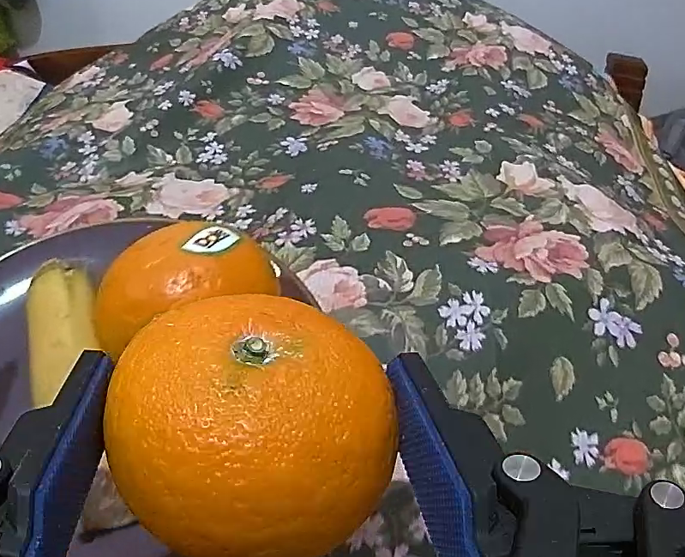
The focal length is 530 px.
farther from camera (the spot at pixel (87, 204) vs the orange @ (250, 432))	the spot at pixel (87, 204)
camera range gap the spot at pixel (71, 89) over the spot at pixel (585, 157)	16 cm
camera range to the spot at pixel (298, 318)	11 cm
the spot at pixel (183, 75) distance from viewpoint	45 cm
the spot at pixel (292, 170) depth value	33 cm
the spot at pixel (624, 7) depth	117 cm
dist the orange @ (250, 432) to the spot at pixel (87, 204)	26 cm
